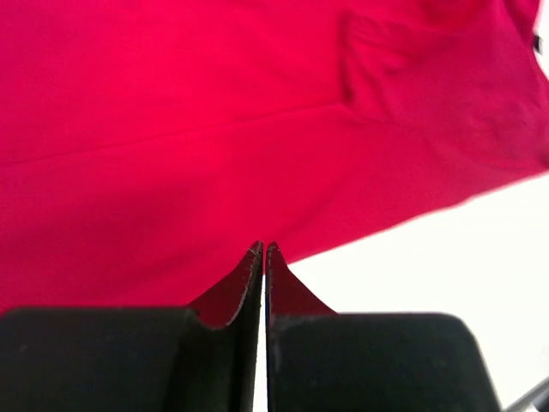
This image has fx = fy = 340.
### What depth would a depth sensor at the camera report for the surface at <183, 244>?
22 centimetres

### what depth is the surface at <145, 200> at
21 centimetres

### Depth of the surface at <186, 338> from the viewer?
4 centimetres

